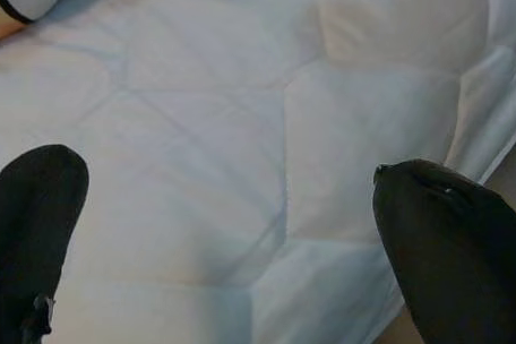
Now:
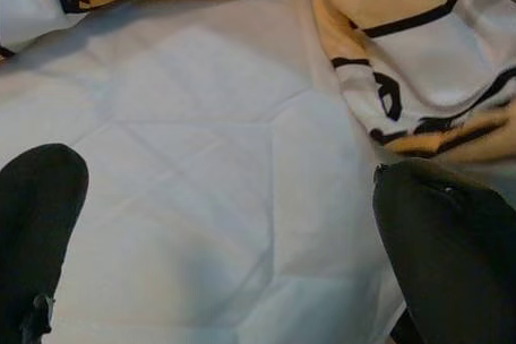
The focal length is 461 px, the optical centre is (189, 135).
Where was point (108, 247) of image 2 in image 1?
[123, 210]
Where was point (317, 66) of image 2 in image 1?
[331, 32]
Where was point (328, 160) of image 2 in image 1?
[342, 125]
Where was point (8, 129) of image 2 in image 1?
[28, 100]
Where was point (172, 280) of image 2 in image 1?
[186, 241]
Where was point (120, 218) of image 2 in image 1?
[135, 183]
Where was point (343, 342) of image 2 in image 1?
[358, 306]
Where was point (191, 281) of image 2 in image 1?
[205, 242]
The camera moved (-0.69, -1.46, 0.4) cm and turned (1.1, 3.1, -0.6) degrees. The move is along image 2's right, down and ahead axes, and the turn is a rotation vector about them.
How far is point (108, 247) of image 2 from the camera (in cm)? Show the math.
Same point in image 1: (123, 210)
Lens distortion: small
Corrected for the turn = (123, 210) rotated by (-1.1, -3.1, 0.6) degrees = (96, 219)
Shift in y = 219 − 247 = -28 px
Pixels from centre = 219 − 135 = 84 px
Depth = (focal length × move down − pixels from centre × move ahead) ÷ shift = (461 × (-1.46) − 84 × 0.4) ÷ (-28) = (-673.06 − 33.6) ÷ (-28) = -706.66 ÷ (-28) = 25.2 cm
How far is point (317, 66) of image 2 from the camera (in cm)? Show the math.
Same point in image 1: (331, 32)
Lens distortion: small
Corrected for the turn = (331, 32) rotated by (-1.1, -3.1, 0.6) degrees = (305, 44)
Shift in y = 44 − 66 = -22 px
Pixels from centre = 44 − 135 = -91 px
Depth = (focal length × move down − pixels from centre × move ahead) ÷ shift = (461 × (-1.46) − (-91) × 0.4) ÷ (-22) = (-673.06 − (-36.4)) ÷ (-22) = -636.66 ÷ (-22) = 28.9 cm
